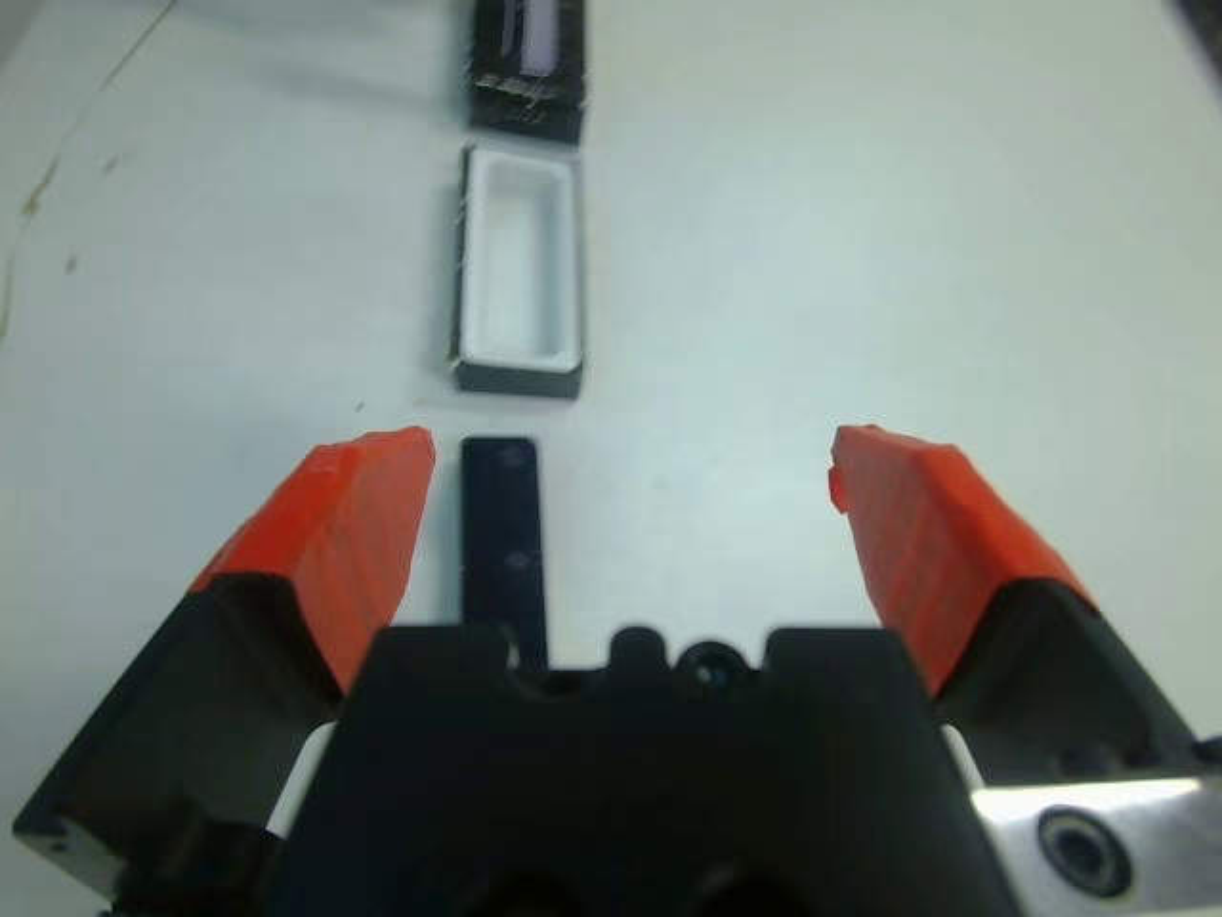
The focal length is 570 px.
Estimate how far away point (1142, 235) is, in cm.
35.2
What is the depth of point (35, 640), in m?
0.162
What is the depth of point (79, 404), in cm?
18.5
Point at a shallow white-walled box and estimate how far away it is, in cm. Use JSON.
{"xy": [520, 316], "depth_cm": 23.0}
